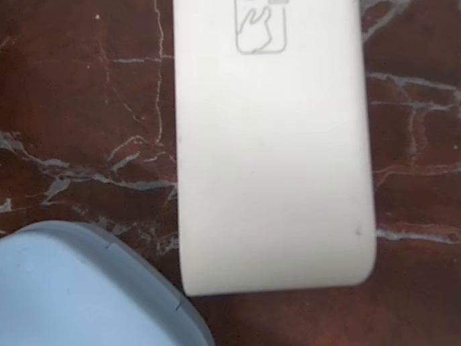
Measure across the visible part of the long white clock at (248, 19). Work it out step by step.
True span ≈ 4.5 cm
Edge pixels: (174, 23), (359, 14)
Apparent span = √((359 − 174)² + (23 − 14)²) = 185 px
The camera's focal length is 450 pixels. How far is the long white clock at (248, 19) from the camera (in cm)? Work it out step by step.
Depth = focal length × true span ÷ apparent span = 450 × 4.5 ÷ 185 = 10.9 cm
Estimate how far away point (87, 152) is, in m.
0.182
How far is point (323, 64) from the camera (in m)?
0.109
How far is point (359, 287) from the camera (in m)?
0.169
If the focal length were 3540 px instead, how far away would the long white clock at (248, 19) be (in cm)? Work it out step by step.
Depth = focal length × true span ÷ apparent span = 3540 × 4.5 ÷ 185 = 86.1 cm
